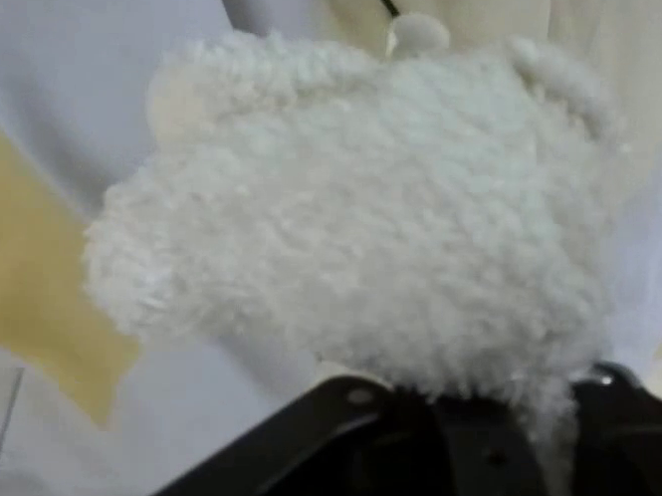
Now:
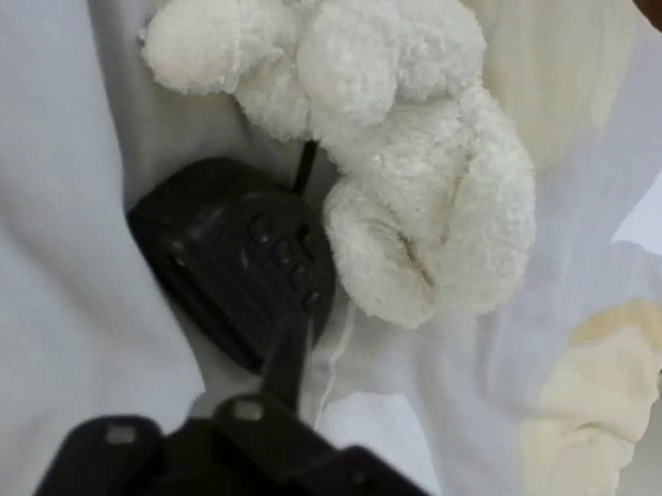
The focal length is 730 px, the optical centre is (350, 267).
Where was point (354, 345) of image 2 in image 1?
hidden
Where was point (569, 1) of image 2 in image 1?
[647, 45]
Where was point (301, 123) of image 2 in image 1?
hidden
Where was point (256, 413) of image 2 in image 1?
on the gripper
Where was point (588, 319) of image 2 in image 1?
out of view
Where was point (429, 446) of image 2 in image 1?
hidden
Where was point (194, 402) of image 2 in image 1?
hidden
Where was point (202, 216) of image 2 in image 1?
hidden
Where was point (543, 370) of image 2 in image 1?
hidden
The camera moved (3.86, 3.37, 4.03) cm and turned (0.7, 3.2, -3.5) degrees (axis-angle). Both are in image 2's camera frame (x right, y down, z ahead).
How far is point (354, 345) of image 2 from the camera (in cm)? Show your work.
Match in image 1: hidden, so can't triangulate
Depth by eye ≈ 37.5 cm
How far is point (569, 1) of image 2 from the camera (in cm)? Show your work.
Match in image 1: (647, 45)
Lens distortion: small
With the camera's turn undone = (647, 45) rotated by (-0.7, -3.2, 3.5) degrees = (612, 76)
Disparity in y = 76 − 1 = 75 px
Pixels from centre = 76 − 267 = -191 px
Depth = (focal length × move down − pixels from centre × move ahead) / disparity = (730 × 3.37 − (-191) × 4.03) / 75 = (2460.1 − (-769.73)) / 75 = 3229.83 / 75 = 43.1 cm
